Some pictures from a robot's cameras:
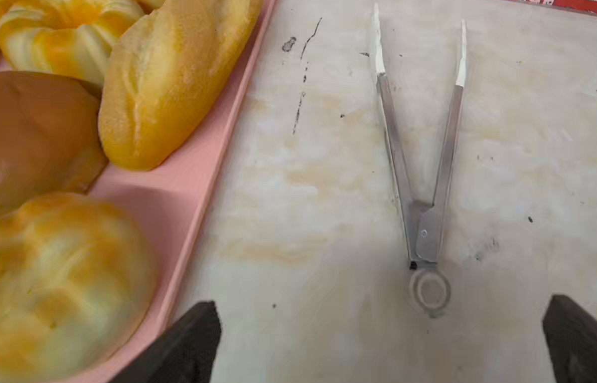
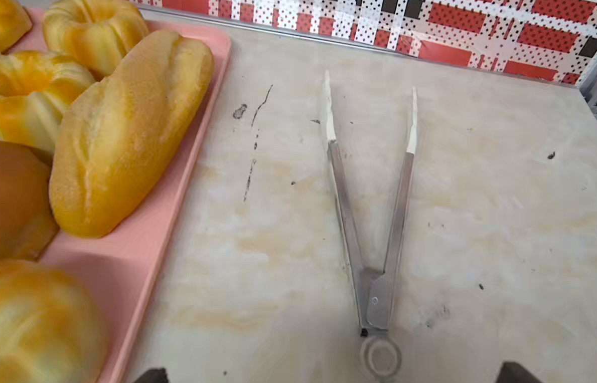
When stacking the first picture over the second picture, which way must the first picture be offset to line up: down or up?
down
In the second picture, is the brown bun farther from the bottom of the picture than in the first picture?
no
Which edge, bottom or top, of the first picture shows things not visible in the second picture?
bottom
